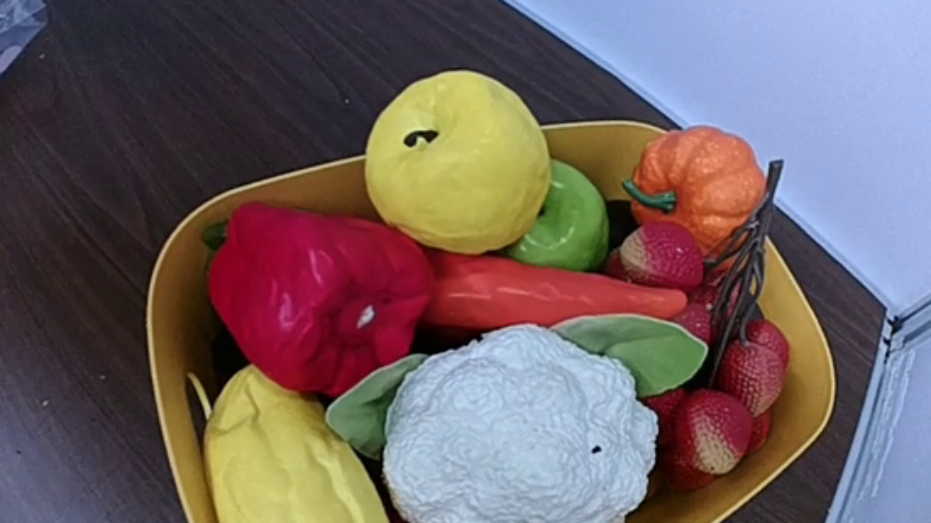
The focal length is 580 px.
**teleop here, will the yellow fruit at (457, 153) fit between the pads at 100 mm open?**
Yep

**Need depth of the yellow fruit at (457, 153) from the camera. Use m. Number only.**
0.207

